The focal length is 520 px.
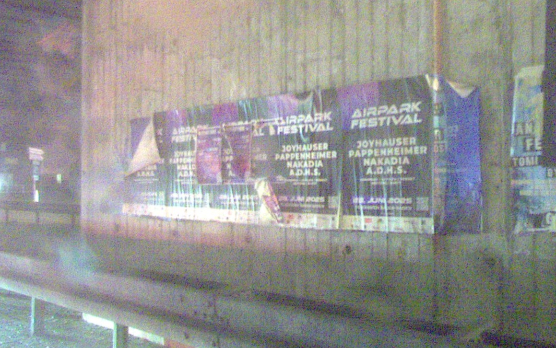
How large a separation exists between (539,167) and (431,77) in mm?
717

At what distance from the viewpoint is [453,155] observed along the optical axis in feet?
8.96

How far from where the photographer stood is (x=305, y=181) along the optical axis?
3297 mm

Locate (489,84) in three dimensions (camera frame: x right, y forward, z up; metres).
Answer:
(1.07, 2.60, 0.44)

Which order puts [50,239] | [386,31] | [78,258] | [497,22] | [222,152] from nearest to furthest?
[497,22], [386,31], [222,152], [78,258], [50,239]

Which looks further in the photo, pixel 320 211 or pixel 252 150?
pixel 252 150

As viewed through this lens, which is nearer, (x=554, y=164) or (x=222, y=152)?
(x=554, y=164)

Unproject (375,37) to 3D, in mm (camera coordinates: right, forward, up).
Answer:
(564, 2991, 765)

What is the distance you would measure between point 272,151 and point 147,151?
1331 millimetres

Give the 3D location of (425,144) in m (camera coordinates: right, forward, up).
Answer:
(0.80, 2.77, 0.15)

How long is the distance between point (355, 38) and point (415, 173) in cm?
86

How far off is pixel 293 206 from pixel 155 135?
1.54 m

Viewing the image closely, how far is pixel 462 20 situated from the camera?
8.85 ft

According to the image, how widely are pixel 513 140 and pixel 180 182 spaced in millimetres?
2466

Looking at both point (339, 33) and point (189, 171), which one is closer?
point (339, 33)

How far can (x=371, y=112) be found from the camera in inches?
117

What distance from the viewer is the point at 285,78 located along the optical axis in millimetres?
3437

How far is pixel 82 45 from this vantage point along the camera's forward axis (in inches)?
199

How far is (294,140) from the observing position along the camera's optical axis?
10.9 feet

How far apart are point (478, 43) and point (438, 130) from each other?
1.56 ft

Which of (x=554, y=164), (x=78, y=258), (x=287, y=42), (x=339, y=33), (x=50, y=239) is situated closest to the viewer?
(x=554, y=164)

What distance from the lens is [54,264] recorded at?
8851 mm

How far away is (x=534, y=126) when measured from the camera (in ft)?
7.86
